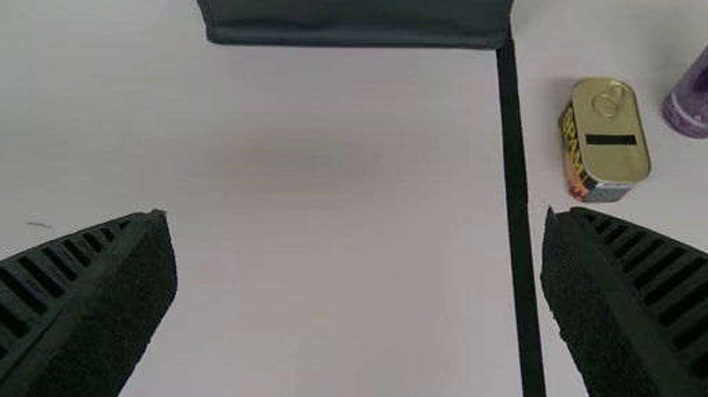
Input: Does the gold tin at [607, 160] measure wider than 6 in across? Yes or no?
Output: No
Input: Compute the depth of the gold tin at [607, 160] in camera coordinates. Measure in inches. Digits only.
Output: 17.2
Input: If you measured the gold tin at [607, 160] with a tape, what would you get along its longest side, in inches? Digits only.
Output: 4.3
